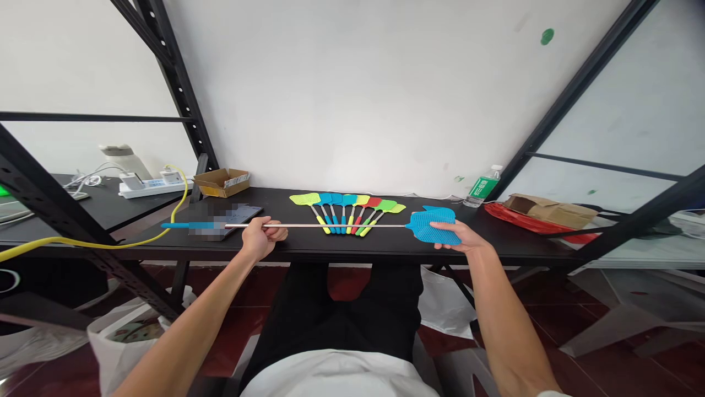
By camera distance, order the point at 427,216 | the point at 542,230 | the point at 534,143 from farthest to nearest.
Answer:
1. the point at 534,143
2. the point at 542,230
3. the point at 427,216

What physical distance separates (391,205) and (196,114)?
721 millimetres

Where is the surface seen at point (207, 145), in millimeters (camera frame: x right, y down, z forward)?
(-503, -240, 593)

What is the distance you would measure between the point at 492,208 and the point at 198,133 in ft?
3.602

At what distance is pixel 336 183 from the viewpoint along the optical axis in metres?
0.731

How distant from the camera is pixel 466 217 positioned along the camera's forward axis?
0.731 meters

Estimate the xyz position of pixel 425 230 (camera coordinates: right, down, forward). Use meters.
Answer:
(0.151, 0.090, 0.380)

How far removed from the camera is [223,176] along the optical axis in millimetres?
642

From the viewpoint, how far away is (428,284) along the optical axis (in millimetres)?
1102

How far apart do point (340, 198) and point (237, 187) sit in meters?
0.369

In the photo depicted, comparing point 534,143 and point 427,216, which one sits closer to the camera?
point 427,216

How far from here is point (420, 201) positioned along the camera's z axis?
2.415 ft

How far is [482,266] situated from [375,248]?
21.8cm

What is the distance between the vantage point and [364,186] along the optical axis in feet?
2.441

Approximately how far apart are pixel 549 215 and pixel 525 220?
0.060 metres

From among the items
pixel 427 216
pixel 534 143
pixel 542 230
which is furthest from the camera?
pixel 534 143

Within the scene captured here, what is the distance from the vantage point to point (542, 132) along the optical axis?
60.4 centimetres

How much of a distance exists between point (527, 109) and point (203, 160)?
43.49 inches

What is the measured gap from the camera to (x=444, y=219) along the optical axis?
15.34 inches

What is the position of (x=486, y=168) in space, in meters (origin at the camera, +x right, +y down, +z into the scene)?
(0.539, -0.168, 0.729)

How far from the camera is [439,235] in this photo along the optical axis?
373 mm
